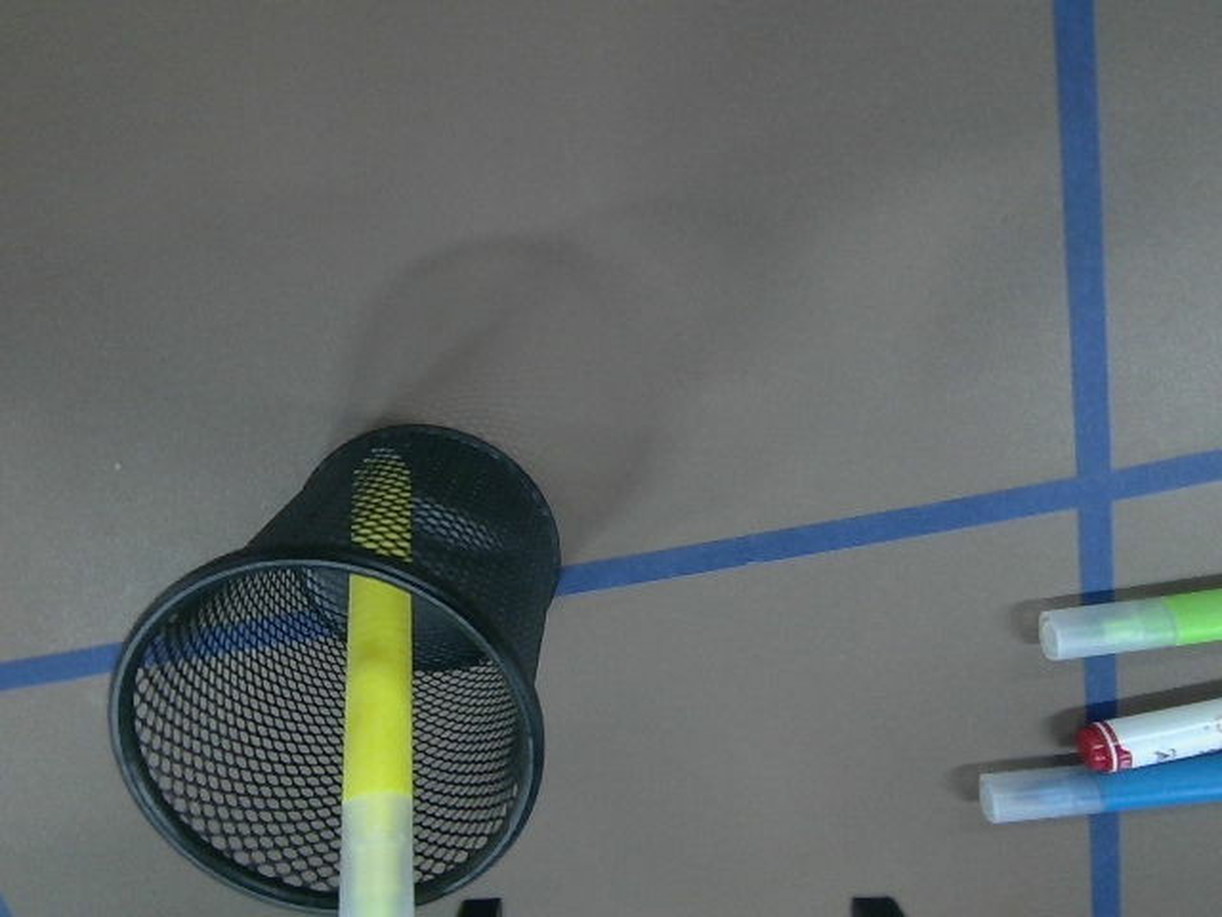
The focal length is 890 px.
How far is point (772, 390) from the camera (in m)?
0.255
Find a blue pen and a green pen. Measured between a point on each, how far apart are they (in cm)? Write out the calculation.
Blue pen: at (1051, 791), depth ≈ 28.5 cm
Green pen: at (1186, 619), depth ≈ 26.6 cm
Gap in the image plane ≈ 6.7 cm
Depth gap = 28.5 - 26.6 = 1.9 cm
Distance = sqrt(gap in the image plane^2 + depth gap^2) = sqrt(6.7^2 + 1.9^2) = 7.0 cm
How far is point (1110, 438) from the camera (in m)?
0.257
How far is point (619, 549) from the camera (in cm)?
27.1
